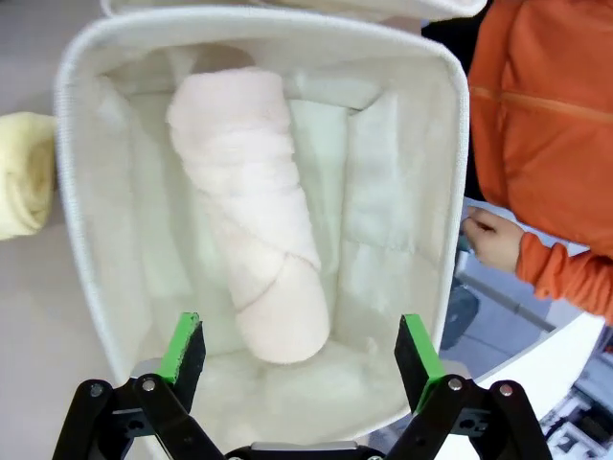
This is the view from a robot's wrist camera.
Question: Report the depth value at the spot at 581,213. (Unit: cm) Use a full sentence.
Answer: Along the camera's viewing axis, the spot at 581,213 is 33 centimetres out.

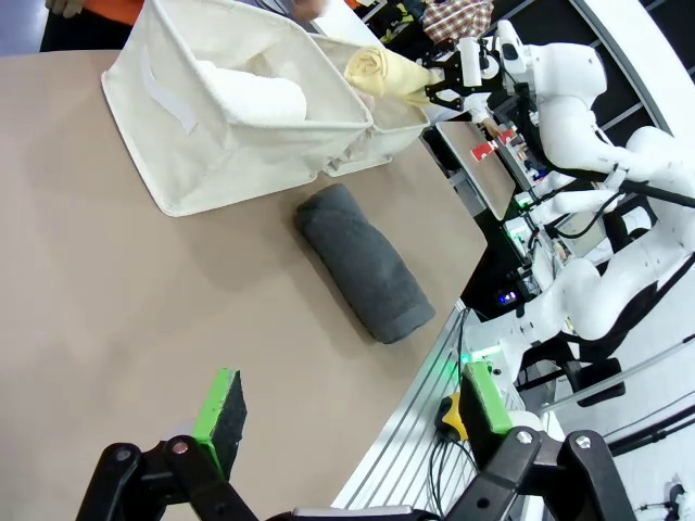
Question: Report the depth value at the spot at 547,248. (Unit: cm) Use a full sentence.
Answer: Along the camera's viewing axis, the spot at 547,248 is 235 centimetres out.

